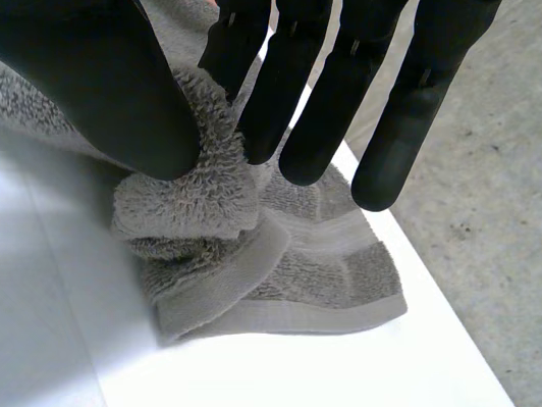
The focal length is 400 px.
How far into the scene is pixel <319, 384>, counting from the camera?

Approximately 0.247 m.

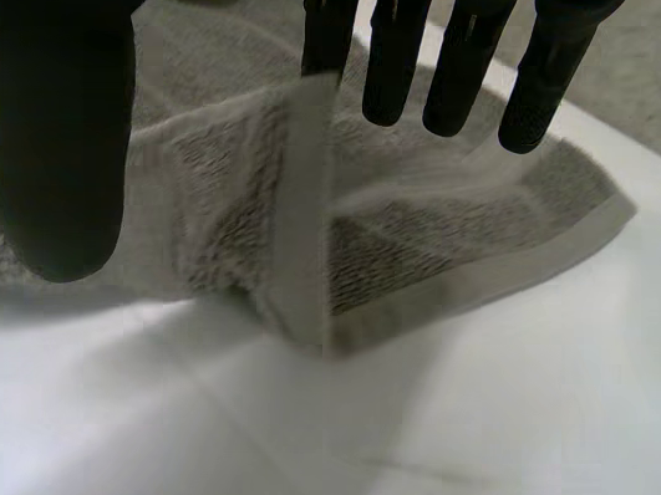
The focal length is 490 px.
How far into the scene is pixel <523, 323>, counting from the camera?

Approximately 0.226 m.

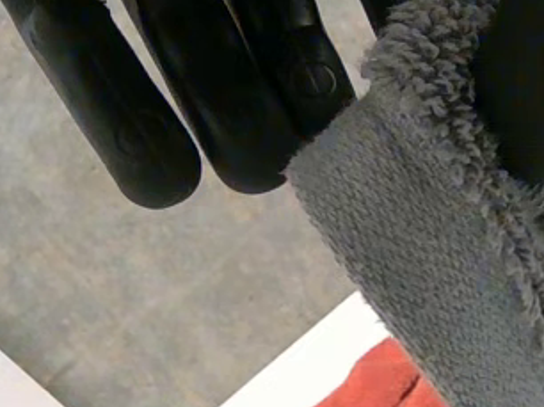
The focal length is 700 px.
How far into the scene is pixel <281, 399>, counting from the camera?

Approximately 0.656 m.

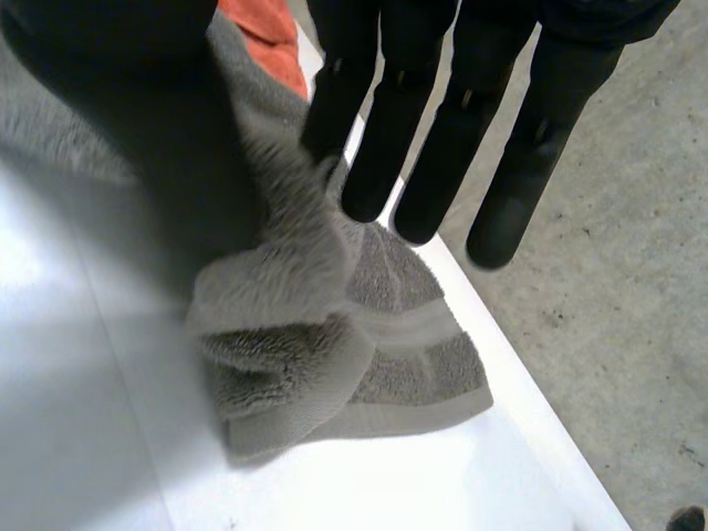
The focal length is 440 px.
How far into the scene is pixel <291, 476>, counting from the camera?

Approximately 0.205 m.

